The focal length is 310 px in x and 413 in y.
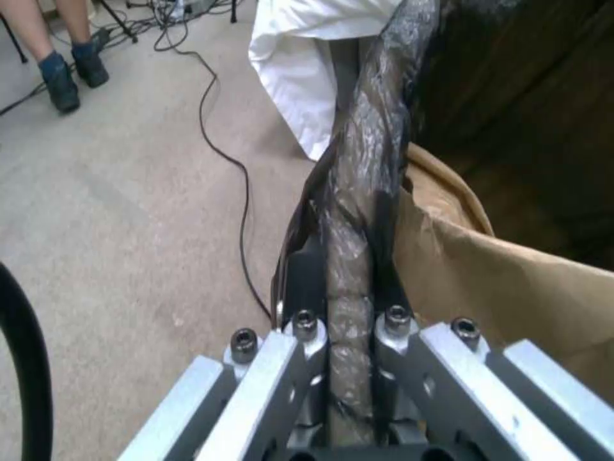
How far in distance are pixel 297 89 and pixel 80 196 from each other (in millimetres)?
709

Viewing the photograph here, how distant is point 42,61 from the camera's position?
1.18m

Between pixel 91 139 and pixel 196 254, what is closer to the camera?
pixel 196 254

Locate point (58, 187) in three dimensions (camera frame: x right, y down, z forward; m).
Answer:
(-0.798, -0.106, 0.995)

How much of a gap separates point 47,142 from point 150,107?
389 mm

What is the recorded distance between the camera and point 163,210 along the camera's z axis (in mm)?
864

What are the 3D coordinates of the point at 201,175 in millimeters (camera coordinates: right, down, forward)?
(-313, -126, 926)

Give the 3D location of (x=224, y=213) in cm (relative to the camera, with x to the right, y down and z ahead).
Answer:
(-21.5, -3.6, 82.1)

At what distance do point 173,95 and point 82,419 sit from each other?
0.93 m

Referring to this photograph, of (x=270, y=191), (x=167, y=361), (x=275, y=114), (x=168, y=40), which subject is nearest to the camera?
(x=167, y=361)

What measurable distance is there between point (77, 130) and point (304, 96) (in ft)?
3.06

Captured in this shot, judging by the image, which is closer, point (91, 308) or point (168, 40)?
point (91, 308)

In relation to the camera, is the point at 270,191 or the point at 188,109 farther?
the point at 188,109

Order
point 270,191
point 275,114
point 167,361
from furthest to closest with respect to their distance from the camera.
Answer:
1. point 275,114
2. point 270,191
3. point 167,361

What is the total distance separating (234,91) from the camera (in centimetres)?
117.3

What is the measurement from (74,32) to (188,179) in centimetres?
84.0

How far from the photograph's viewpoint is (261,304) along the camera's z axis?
0.66 metres

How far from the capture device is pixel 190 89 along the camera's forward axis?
1.23 m

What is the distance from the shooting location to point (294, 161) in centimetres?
89.6

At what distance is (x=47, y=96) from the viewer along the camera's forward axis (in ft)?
4.51

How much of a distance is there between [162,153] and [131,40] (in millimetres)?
937

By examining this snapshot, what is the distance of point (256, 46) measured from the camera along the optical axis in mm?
777

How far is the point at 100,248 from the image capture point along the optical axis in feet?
2.68
